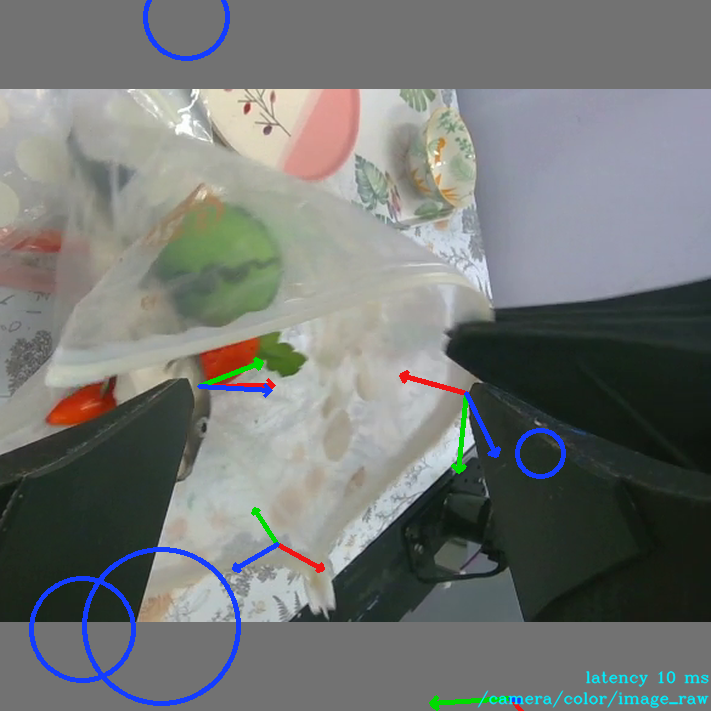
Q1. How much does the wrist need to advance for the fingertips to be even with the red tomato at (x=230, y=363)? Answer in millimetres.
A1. around 85 mm

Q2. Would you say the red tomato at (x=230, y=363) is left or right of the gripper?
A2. left

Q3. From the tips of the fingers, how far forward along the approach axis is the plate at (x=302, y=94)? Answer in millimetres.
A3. around 409 mm

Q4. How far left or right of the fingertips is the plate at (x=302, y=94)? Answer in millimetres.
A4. 33 mm to the left

